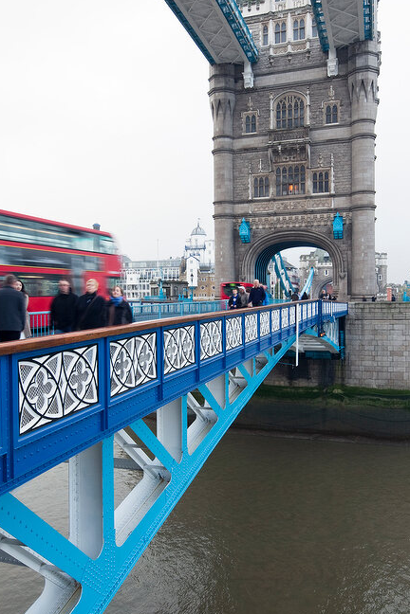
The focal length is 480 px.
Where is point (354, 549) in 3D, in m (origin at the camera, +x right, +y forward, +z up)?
(3.16, 10.08, -5.13)

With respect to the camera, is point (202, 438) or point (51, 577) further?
point (202, 438)

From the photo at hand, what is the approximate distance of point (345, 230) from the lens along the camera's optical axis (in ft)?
81.1

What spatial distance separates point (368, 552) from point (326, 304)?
946cm

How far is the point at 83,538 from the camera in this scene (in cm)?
419

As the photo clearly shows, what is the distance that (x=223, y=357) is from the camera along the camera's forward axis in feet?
24.6

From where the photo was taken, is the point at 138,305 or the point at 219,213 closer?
the point at 138,305

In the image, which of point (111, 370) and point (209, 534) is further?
point (209, 534)

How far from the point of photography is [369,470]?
49.1 ft

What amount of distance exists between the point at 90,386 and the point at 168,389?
1674 millimetres

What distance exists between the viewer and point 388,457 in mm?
16304

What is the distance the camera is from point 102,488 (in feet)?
14.0

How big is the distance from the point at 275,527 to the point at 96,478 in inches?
318

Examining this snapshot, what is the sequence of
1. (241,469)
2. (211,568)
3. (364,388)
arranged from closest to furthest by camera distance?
(211,568), (241,469), (364,388)

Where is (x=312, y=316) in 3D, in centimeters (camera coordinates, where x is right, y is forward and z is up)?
(355, 1582, -34)

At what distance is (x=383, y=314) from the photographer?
19.6 meters

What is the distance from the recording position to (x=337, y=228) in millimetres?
24363

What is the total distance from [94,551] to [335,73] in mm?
26196

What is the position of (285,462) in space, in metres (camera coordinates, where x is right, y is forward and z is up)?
(2.63, 15.65, -5.10)

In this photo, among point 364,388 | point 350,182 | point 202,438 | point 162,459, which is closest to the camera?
point 162,459

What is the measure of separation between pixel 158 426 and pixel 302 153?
879 inches

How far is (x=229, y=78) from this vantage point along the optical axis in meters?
26.4

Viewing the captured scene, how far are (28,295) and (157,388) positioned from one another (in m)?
6.96
